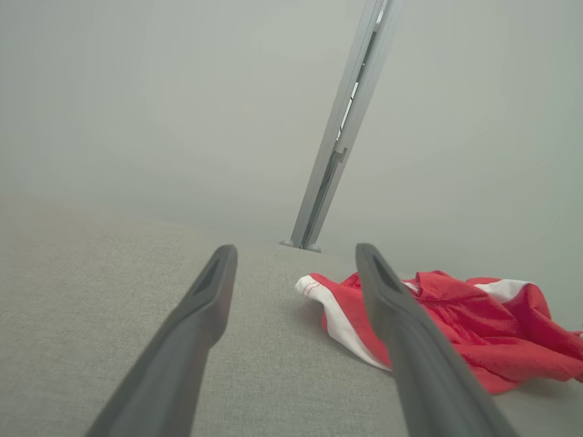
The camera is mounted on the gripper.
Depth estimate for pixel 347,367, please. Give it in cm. 26.9 cm
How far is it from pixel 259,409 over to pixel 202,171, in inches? 21.8 in
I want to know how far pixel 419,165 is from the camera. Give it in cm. 71.0 cm
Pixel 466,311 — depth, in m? 0.346 m
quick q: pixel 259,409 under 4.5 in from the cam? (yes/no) no
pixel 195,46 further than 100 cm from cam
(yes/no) no
